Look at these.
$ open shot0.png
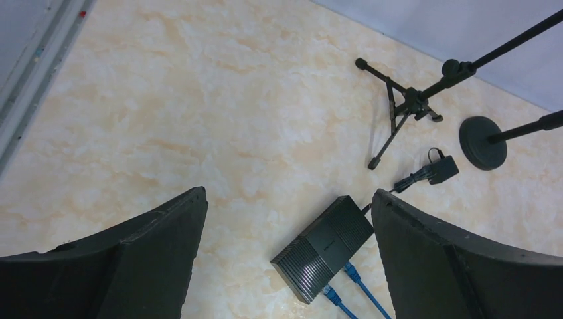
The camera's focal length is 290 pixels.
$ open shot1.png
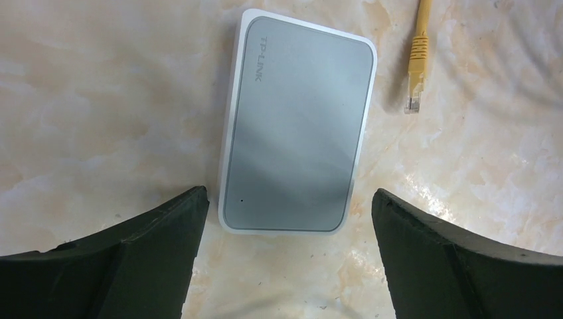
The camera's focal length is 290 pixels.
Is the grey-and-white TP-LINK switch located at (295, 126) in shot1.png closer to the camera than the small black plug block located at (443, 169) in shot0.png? yes
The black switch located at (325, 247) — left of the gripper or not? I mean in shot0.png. no
